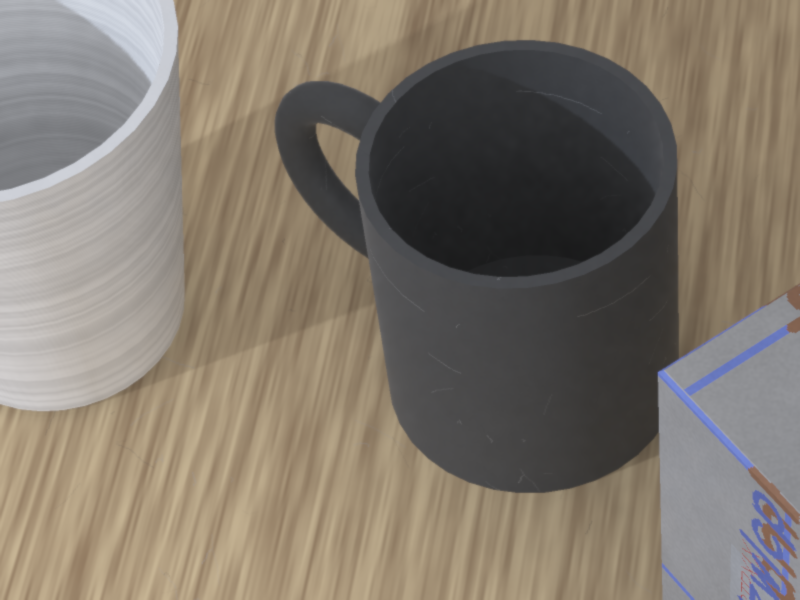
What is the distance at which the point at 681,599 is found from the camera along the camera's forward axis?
469mm

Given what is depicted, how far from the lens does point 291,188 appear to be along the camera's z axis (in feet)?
2.23

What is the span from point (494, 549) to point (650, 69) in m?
0.15

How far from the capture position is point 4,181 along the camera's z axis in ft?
2.18

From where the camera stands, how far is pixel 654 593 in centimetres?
59.8

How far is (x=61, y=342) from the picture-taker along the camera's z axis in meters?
0.61

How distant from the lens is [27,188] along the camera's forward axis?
56.0cm

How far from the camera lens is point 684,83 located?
2.259 feet

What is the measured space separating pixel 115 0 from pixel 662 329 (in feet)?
0.48

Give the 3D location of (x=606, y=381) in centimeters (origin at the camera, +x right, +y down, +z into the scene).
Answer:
(4.6, 1.8, 58.9)

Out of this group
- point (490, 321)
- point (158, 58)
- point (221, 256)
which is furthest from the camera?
point (221, 256)

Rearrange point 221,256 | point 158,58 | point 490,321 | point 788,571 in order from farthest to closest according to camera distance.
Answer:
1. point 221,256
2. point 158,58
3. point 490,321
4. point 788,571

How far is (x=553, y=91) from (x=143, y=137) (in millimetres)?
96

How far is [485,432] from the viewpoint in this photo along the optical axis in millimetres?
600

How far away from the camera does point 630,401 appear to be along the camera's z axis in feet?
1.97

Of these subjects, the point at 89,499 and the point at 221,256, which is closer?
the point at 89,499

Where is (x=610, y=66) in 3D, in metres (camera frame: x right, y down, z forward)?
(0.047, -0.052, 0.588)

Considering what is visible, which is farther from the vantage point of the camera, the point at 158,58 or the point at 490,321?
the point at 158,58

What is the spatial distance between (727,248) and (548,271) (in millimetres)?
45

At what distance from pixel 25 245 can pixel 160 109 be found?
0.04m

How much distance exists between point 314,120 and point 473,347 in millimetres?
72

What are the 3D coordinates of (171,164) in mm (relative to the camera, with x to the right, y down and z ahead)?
(-52, -31, 599)
